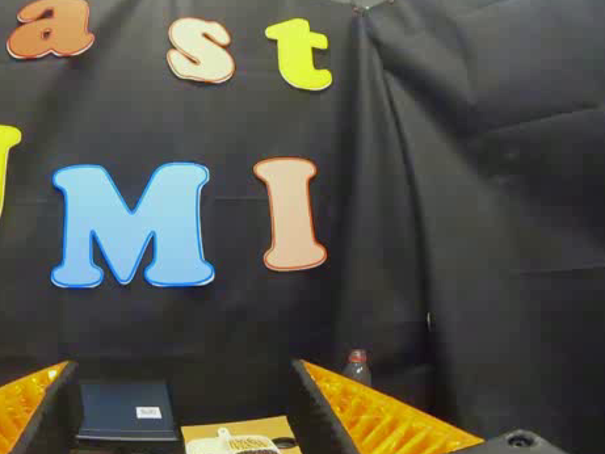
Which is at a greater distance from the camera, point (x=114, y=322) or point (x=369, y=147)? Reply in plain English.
Point (x=369, y=147) is farther.
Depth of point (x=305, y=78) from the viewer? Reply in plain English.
I'd say 1195 mm.
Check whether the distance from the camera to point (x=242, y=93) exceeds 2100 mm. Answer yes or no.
no
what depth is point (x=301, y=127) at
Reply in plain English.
Depth: 1136 mm.
